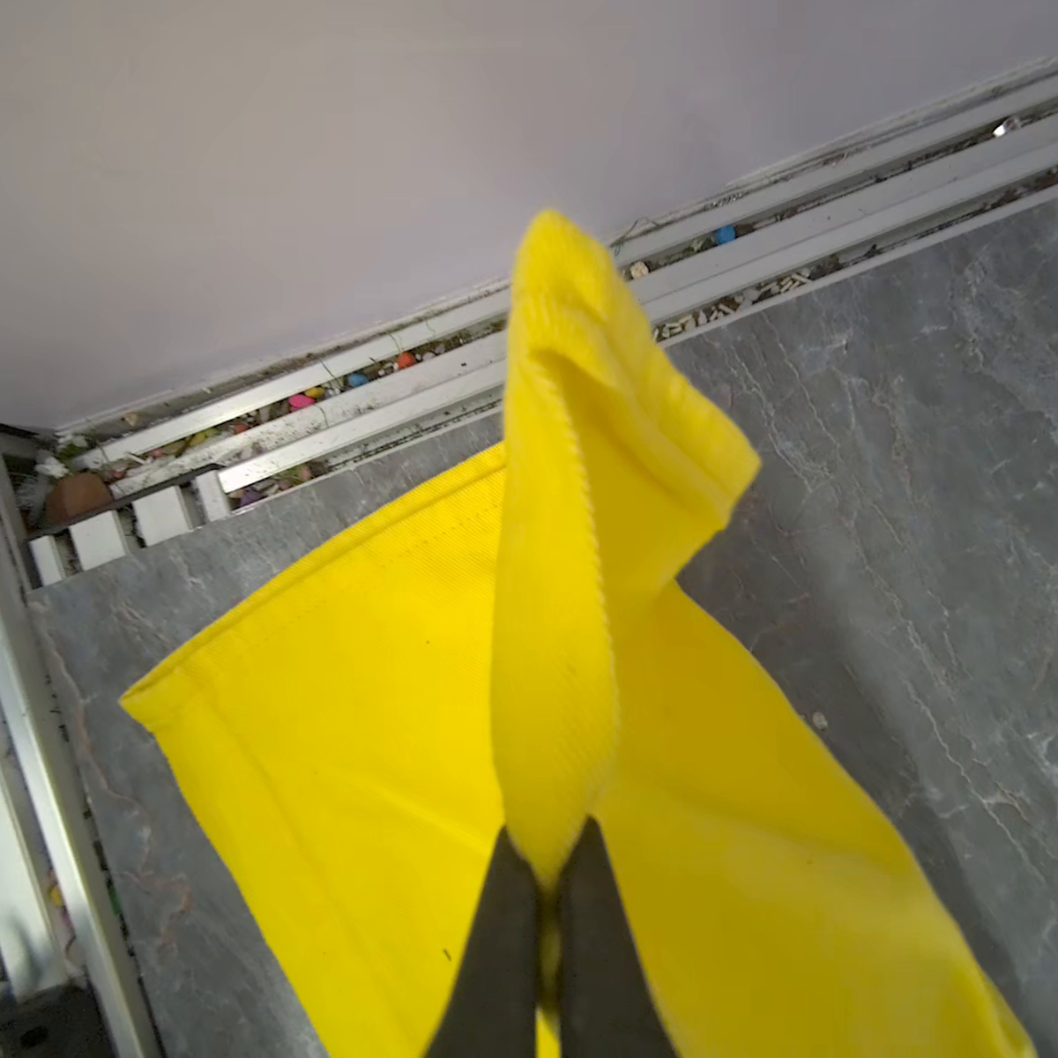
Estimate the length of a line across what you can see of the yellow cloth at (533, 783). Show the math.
Actual size ≈ 22.5 cm
Edge pixels: (267, 940), (750, 656)
Apparent size = √((750 - 267)² + (940 - 656)²) = 560 px
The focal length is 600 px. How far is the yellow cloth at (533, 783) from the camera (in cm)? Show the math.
Distance from the camera = focal length × actual size / apparent size = 600 × 22.5 / 560 = 24.1 cm
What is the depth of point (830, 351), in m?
0.26
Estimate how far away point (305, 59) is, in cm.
15.8
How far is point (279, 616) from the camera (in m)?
0.25
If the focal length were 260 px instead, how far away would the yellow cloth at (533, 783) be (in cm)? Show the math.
Distance from the camera = focal length × actual size / apparent size = 260 × 22.5 / 560 = 10.4 cm
